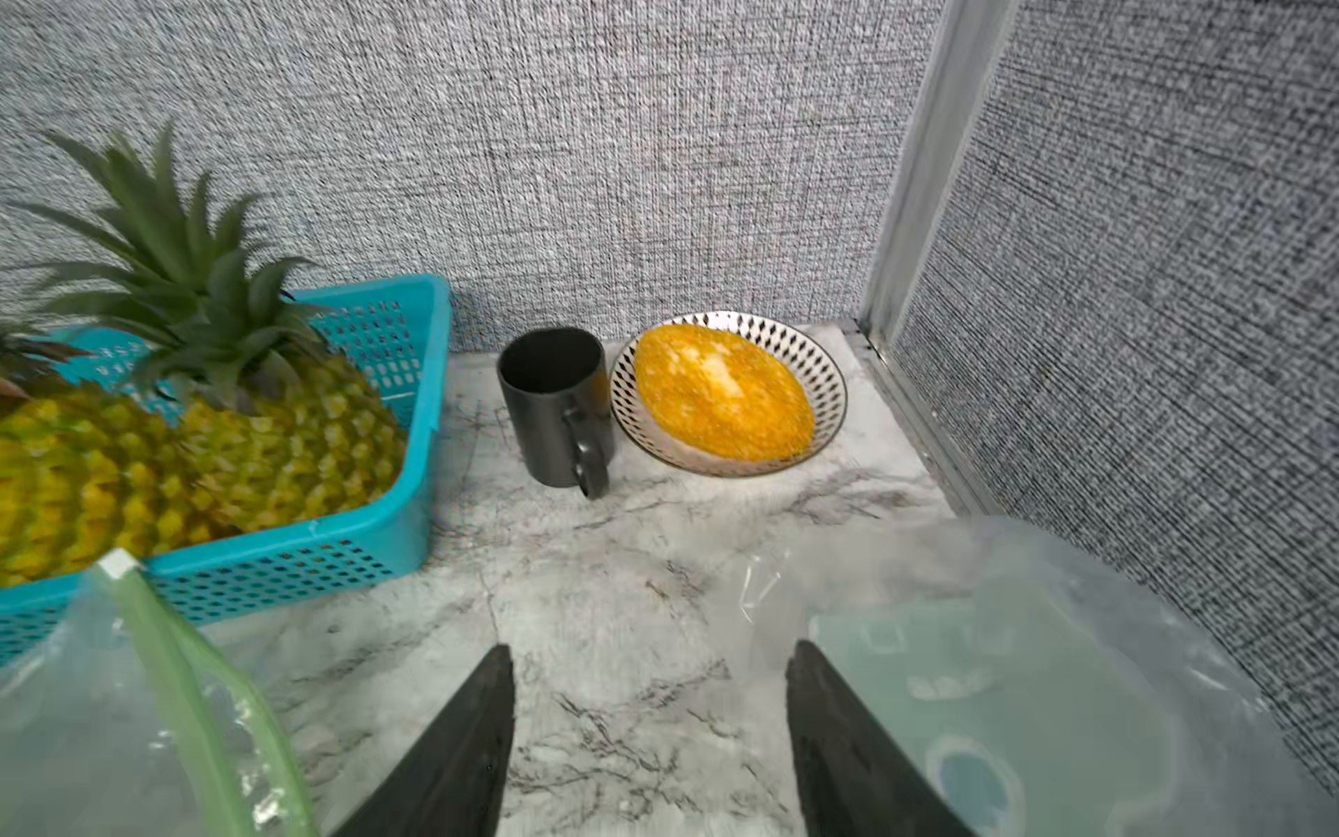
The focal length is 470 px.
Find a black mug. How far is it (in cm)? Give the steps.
Pixel: (551, 364)
Opposite edges: (513, 423), (610, 406)
Apparent size = √((610 − 513)² + (423 − 406)²) = 98 px
Real size ≈ 7.4 cm
Depth = focal length × real size ÷ apparent size = 470 × 7.4 ÷ 98 = 35.5 cm
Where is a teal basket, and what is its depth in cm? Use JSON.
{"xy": [388, 321], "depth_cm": 43.6}
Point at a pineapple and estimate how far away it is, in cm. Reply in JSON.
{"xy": [290, 431], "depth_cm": 25.8}
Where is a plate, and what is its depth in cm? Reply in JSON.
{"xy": [783, 341], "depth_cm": 47.5}
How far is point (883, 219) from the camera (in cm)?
51.6
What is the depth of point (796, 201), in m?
0.496
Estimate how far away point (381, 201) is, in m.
0.460
